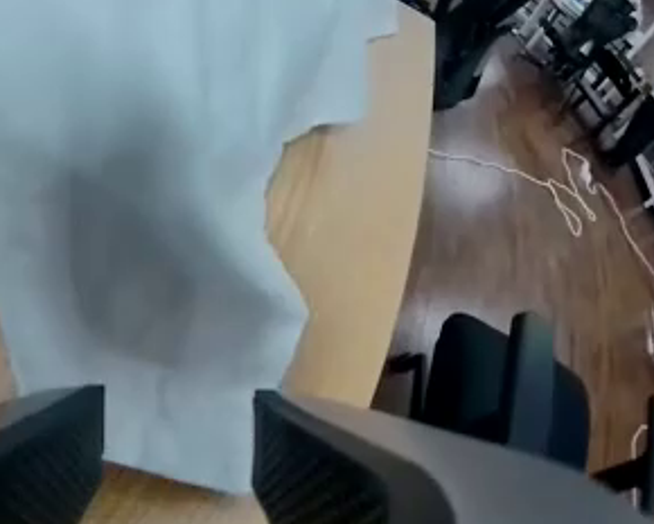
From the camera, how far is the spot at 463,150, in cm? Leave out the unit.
181.6
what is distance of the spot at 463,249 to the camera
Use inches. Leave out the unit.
58.6
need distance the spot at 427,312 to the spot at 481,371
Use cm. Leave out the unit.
70.1
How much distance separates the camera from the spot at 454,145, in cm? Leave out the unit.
179.2
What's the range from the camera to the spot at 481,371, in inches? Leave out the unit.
22.6
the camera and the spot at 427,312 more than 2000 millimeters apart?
no
